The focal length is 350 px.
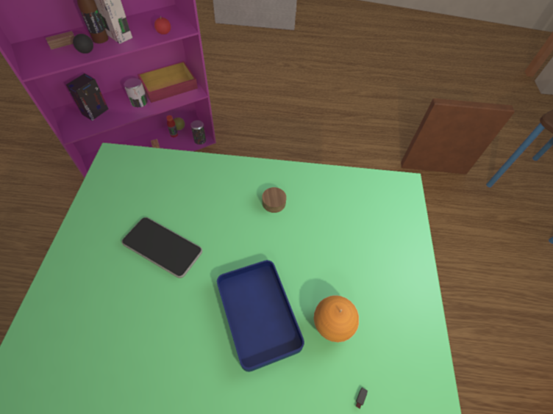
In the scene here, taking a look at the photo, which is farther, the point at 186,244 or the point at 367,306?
the point at 186,244

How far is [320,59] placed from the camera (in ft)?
7.919

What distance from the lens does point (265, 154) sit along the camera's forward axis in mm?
1920

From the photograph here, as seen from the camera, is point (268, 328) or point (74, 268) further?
point (74, 268)

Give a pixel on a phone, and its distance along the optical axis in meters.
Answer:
(162,247), 0.723 meters

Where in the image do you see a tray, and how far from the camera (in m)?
(259, 316), 0.659 m

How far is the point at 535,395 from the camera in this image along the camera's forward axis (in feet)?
4.322

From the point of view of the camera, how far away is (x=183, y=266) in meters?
0.701

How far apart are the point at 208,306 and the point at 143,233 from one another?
8.33 inches

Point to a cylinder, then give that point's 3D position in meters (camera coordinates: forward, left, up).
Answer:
(273, 200), at (0.780, 0.006, 0.015)

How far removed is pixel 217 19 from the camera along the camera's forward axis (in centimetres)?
258.5

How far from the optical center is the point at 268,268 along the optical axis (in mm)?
712

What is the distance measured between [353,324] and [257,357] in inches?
6.91

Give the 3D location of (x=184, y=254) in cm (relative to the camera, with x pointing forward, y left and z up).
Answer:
(71.6, 18.5, -9.6)

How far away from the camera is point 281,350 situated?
2.057 ft

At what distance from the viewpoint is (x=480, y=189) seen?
72.70 inches

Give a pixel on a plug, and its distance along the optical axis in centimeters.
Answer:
[361,397], 58.7 centimeters

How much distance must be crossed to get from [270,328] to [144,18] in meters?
1.395

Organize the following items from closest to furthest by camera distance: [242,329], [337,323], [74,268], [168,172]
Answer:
[337,323] < [242,329] < [74,268] < [168,172]

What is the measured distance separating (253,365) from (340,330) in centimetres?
16.3

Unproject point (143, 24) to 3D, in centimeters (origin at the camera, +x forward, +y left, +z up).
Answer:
(143.6, 53.9, 74.1)
